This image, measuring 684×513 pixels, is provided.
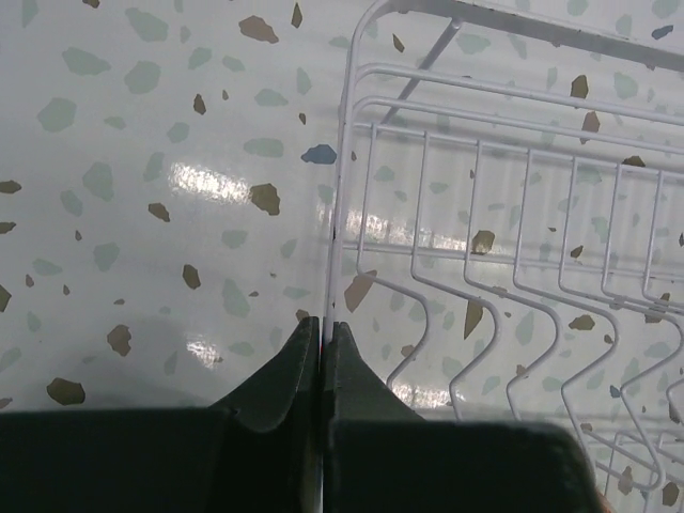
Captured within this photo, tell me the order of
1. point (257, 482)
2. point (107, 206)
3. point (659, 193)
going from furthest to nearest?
point (659, 193) > point (107, 206) > point (257, 482)

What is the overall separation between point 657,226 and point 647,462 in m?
0.17

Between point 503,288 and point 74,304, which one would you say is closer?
point 74,304

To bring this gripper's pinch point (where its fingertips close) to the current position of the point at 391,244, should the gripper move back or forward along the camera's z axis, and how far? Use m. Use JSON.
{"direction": "forward", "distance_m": 0.096}

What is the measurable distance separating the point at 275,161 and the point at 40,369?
16.5cm

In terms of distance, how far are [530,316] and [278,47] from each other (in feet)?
0.72

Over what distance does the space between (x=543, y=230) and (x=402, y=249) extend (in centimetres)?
9.3

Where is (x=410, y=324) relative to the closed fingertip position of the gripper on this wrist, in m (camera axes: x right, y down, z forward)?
(0.045, 0.014, 0.103)

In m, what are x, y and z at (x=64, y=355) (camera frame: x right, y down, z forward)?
(-0.150, 0.050, 0.218)

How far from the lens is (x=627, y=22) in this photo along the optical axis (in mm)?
257

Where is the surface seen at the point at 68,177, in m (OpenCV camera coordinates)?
(-0.143, -0.042, 0.210)

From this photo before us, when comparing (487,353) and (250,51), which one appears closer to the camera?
(250,51)

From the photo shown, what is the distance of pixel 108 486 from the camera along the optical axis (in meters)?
0.03

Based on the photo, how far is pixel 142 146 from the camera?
0.706 feet

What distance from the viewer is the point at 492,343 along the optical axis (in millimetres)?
259

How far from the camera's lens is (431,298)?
0.25 metres

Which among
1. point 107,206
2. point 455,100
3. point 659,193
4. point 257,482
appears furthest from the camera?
point 659,193

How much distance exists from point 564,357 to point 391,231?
14.6cm

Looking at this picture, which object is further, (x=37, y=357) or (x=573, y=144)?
(x=573, y=144)

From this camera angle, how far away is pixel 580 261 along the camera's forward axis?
0.27 meters

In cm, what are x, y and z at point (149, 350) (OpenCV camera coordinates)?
(-10.9, 4.9, 22.5)

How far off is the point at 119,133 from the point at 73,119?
2.2 centimetres

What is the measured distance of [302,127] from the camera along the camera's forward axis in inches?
9.00

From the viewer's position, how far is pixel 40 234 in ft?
0.69

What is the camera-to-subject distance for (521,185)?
0.26 m

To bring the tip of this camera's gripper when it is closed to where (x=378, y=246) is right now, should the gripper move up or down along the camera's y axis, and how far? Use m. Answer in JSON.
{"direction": "up", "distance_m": 0.032}

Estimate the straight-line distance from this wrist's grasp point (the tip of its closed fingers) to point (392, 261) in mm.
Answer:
105
